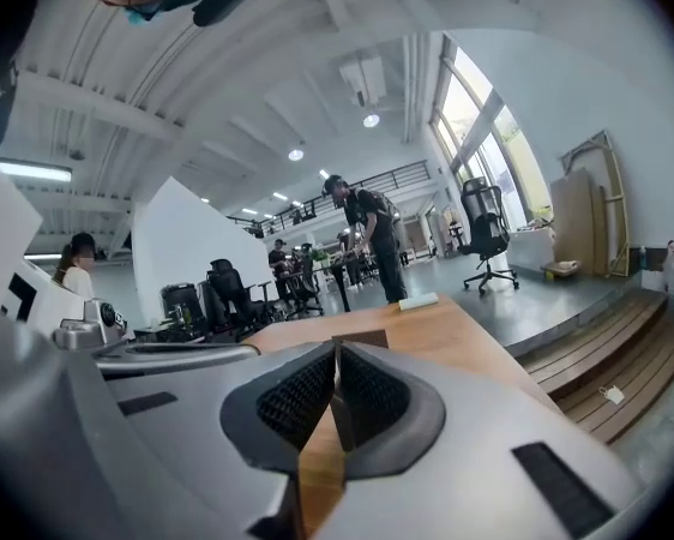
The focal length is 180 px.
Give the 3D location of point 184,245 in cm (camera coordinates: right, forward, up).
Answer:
(-315.7, 306.9, 45.3)

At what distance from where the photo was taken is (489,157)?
2.588m

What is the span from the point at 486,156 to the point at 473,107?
1.056 metres

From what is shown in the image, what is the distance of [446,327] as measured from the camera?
19.24 inches

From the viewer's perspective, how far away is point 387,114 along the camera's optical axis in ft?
15.178

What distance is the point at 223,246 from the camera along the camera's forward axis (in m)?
4.267

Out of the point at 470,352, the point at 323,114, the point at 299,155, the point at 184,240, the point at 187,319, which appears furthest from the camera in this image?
the point at 299,155

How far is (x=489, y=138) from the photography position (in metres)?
2.306

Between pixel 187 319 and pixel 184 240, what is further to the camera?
pixel 184 240

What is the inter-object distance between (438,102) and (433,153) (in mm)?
1492

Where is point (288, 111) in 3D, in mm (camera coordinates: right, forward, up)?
(-1440, 4039, 4577)

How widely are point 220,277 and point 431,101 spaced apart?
623.4cm

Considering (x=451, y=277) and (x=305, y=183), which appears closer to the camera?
(x=451, y=277)

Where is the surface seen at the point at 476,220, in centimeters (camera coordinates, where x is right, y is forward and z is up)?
(148.3, 158.3, 50.5)

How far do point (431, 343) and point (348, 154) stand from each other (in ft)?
23.436

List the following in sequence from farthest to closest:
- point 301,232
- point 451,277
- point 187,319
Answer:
1. point 301,232
2. point 451,277
3. point 187,319

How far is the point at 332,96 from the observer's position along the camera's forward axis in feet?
12.551

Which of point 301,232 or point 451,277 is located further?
point 301,232

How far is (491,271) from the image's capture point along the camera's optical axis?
172.1cm

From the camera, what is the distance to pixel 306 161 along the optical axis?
6.191 meters

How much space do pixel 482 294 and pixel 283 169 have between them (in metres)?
7.377

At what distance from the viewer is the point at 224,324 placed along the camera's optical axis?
3.127 meters

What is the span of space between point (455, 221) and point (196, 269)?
20.954ft
